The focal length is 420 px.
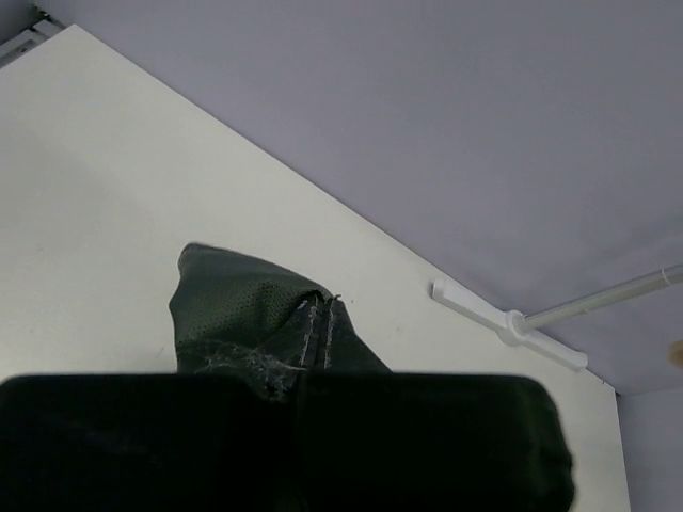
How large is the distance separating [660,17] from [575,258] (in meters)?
0.323

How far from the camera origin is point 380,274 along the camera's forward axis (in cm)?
62.7

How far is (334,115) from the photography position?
1.768 feet

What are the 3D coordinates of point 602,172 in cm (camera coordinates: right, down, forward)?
(31.5, -10.6, 50.1)

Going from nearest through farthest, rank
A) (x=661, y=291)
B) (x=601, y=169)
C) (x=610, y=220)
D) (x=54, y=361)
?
1. (x=54, y=361)
2. (x=601, y=169)
3. (x=610, y=220)
4. (x=661, y=291)

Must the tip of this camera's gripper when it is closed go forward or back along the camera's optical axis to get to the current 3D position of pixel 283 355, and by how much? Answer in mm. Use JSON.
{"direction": "back", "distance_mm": 59}

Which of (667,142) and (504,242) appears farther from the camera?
(504,242)

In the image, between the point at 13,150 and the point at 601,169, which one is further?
the point at 601,169

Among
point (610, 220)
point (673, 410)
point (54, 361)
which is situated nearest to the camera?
point (54, 361)

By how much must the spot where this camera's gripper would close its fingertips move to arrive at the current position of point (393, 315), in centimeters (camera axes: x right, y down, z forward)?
(8.1, 6.3, 45.7)

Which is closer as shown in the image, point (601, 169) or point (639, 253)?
point (601, 169)

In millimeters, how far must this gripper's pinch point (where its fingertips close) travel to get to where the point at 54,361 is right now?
342

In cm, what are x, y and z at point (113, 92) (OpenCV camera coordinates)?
(-28.4, -20.9, 51.7)

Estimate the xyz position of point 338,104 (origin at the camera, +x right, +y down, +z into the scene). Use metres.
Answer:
(-0.003, -0.196, 0.526)

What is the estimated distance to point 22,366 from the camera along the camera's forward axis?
14.08 inches

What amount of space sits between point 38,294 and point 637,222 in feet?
2.258

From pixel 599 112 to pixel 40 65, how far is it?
632 mm

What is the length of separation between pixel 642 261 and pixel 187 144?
0.644 meters

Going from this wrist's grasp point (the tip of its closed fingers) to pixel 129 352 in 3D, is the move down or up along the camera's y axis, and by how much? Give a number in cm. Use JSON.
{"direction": "down", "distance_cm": 7.4}

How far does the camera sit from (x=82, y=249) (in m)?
0.422

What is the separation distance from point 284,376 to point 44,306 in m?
0.405

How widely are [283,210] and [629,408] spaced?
30.90 inches

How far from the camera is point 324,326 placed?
110mm

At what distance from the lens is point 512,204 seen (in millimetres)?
569

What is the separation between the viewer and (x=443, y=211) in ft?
2.000

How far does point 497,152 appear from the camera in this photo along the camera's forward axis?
0.516 m

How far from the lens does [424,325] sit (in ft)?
2.067
